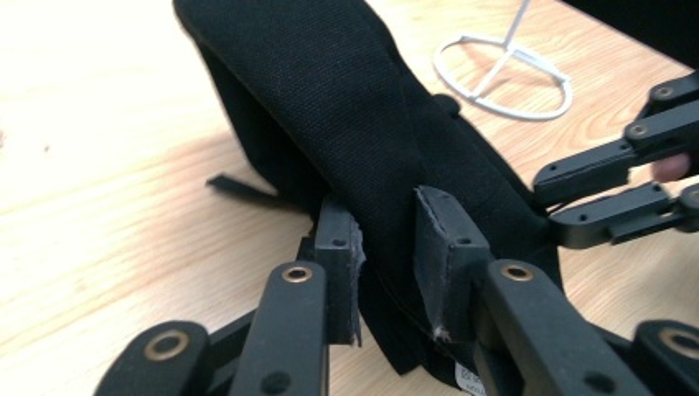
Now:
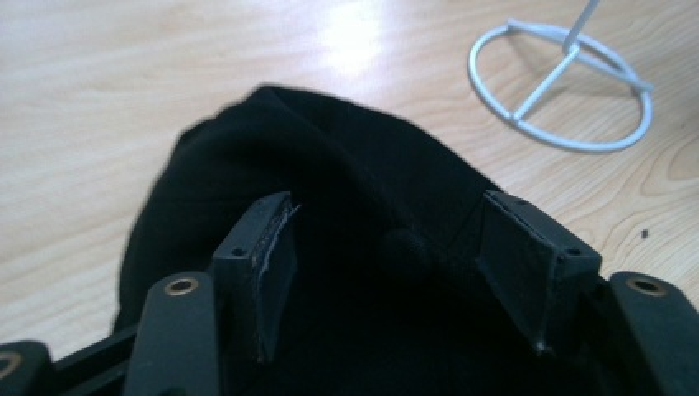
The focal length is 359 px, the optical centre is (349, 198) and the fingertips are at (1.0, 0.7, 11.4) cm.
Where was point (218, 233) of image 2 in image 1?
[283, 116]
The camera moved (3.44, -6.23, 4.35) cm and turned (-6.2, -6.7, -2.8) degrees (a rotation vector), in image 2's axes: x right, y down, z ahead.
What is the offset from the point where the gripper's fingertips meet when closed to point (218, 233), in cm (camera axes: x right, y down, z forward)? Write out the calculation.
Same point in image 1: (283, 116)
Lens distortion: small
With the camera's turn undone = (283, 116) rotated by (6.2, 6.7, 2.8) degrees = (329, 73)
Parallax in y = 73 - 233 = -160 px
Pixels from centre = 73 - 198 = -125 px
Depth = (focal length * move down - pixels from centre * move ahead) / parallax = (359 * (-6.23) - (-125) * 4.35) / (-160) = (-2236.57 - (-543.75)) / (-160) = -1692.82 / (-160) = 10.6 cm
Right of the camera = (x - centre x) * depth / focal length = (218 - 349) * 10.6 / 359 = -3.9 cm
Down from the camera = (y - centre y) * depth / focal length = (233 - 198) * 10.6 / 359 = 1.0 cm
Offset = (right, down, depth) - fingertips = (-3.9, 1.0, 10.6) - (1.0, 0.7, 11.4) = (-4.9, 0.3, -0.8) cm
Is that point where the fingertips would close? maybe
